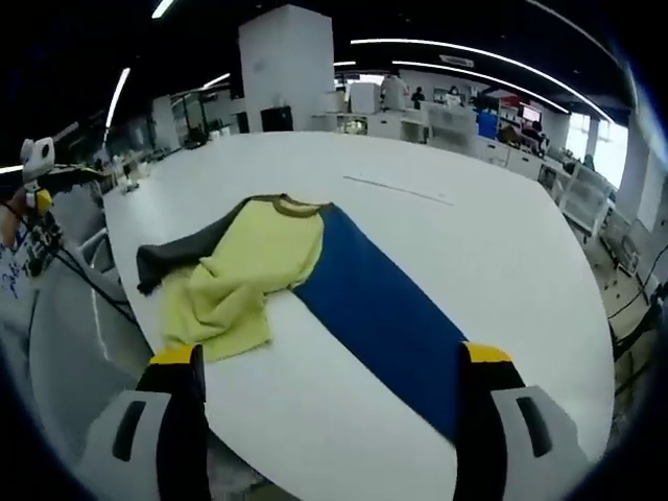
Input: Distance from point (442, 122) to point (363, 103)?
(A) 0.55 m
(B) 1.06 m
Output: (B) 1.06 m
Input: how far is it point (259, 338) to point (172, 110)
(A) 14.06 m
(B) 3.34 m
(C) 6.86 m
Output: (C) 6.86 m
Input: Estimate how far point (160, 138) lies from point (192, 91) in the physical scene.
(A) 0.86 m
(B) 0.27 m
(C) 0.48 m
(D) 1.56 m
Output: (D) 1.56 m
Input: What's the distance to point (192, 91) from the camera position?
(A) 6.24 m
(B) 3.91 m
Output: (B) 3.91 m
